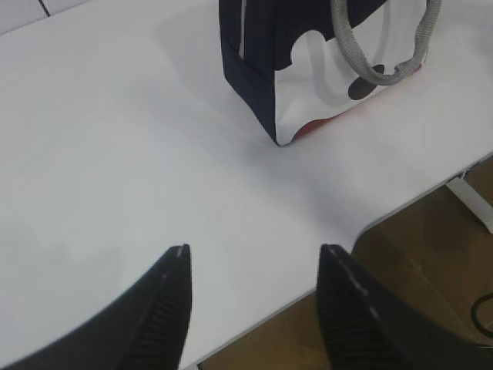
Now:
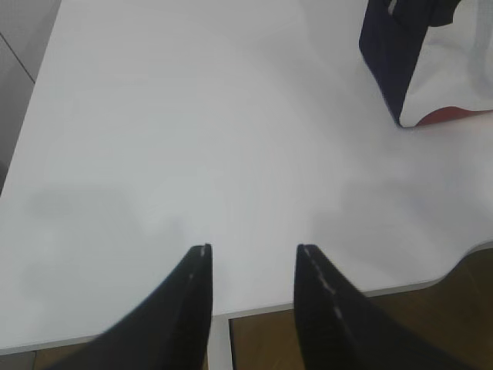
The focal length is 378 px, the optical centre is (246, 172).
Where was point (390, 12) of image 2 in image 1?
[242, 57]
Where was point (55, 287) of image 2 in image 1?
out of view
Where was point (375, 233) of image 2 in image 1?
[287, 247]
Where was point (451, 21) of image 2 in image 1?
[290, 63]
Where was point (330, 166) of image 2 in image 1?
[234, 199]
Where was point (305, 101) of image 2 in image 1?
[194, 142]
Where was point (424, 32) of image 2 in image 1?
[273, 75]
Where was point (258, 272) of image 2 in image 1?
[202, 319]
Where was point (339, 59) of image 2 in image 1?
[212, 93]
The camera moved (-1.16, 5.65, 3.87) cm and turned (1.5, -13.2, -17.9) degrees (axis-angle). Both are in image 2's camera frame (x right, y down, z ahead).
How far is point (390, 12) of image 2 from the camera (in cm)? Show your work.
Same point in image 1: (242, 57)
Lens distortion: small
With the camera's turn undone = (242, 57) rotated by (-1.5, 13.2, 17.9) degrees = (364, 82)
Shift in y = 82 - 12 = 70 px
Pixels from centre = 82 - 172 = -90 px
Depth = (focal length * move down - pixels from centre * move ahead) / shift = (378 * 5.65 - (-90) * 3.87) / 70 = (2135.7 - (-348.3)) / 70 = 2484 / 70 = 35.5 cm
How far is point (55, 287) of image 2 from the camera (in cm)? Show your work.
Same point in image 1: out of view, so can't triangulate
Depth by eye: about 33.1 cm
